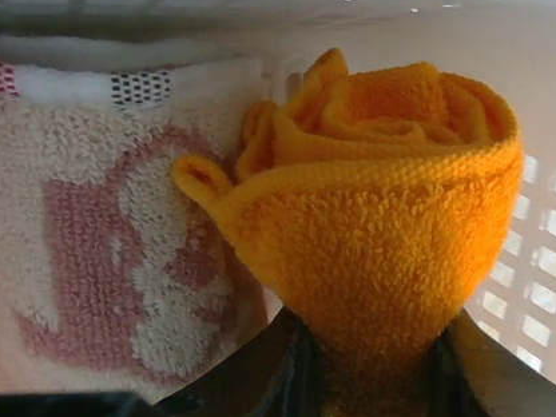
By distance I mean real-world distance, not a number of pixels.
Prompt: Distance from the spot at (179,106) to the spot at (225,317)?
Response: 4.9 centimetres

Prompt: Guess how far the spot at (95,332) is from the lens.
Response: 11.5 centimetres

Prompt: The spot at (318,414) and the spot at (95,332): distance?
Response: 4.5 centimetres

Prompt: The spot at (225,317) and the spot at (179,106): which of them is farther from the lens?
Response: The spot at (225,317)

